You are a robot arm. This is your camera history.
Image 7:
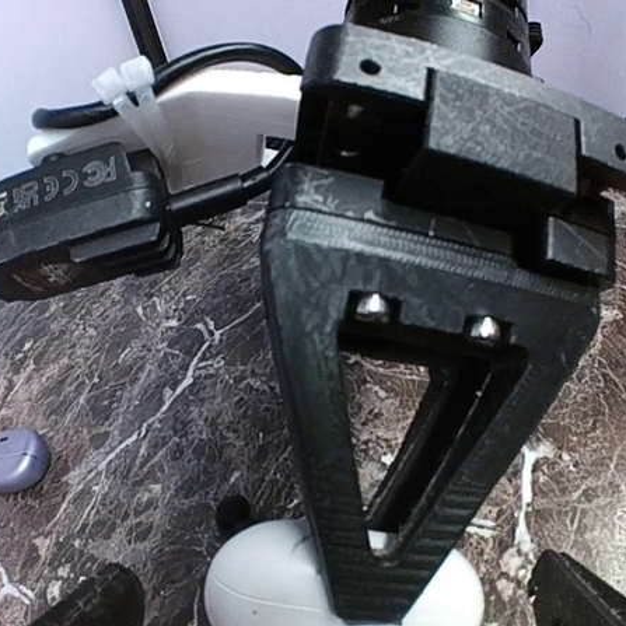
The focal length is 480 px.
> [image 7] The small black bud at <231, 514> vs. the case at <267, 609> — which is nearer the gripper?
case
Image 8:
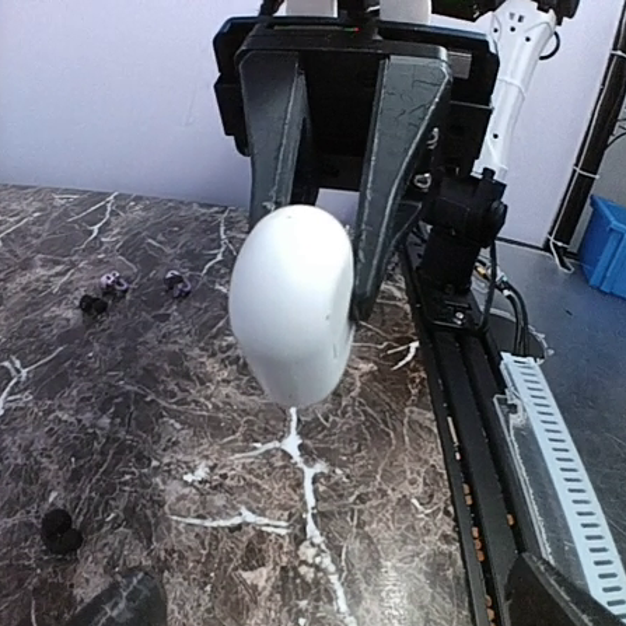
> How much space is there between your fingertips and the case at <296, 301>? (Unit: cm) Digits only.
6.3
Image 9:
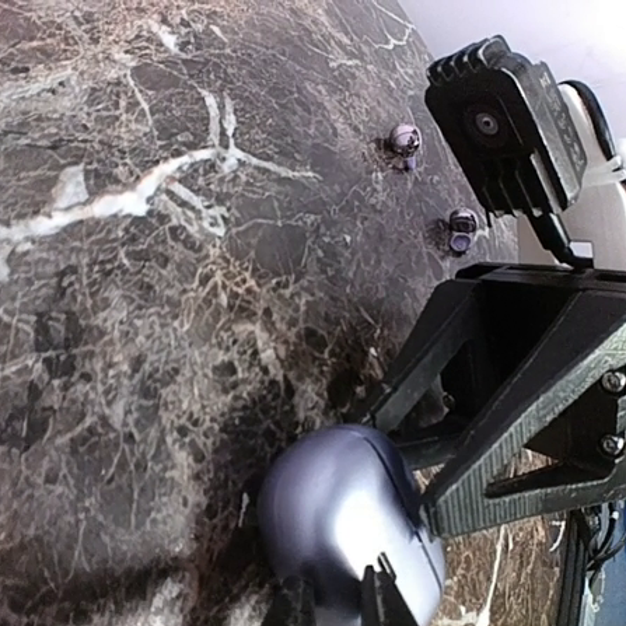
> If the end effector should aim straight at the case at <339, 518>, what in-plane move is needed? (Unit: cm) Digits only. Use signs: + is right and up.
[0.0, 1.3]
